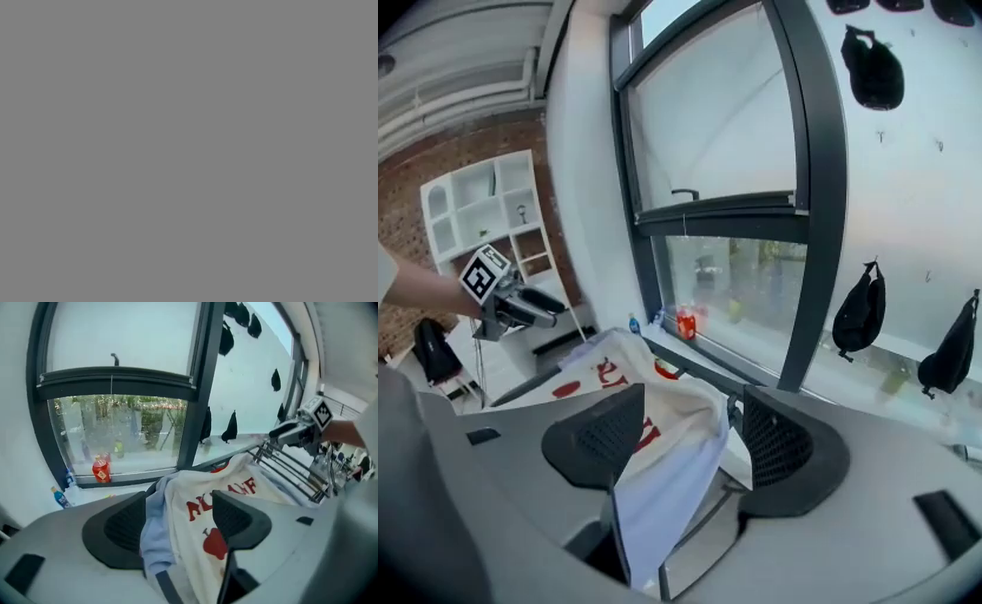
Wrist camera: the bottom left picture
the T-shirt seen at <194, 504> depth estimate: 21.5 centimeters
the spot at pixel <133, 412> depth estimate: 50.9 centimeters
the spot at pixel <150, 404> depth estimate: 52.3 centimeters
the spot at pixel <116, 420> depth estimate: 49.0 centimeters
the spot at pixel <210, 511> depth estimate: 21.0 centimeters
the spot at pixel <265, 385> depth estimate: 85.9 centimeters
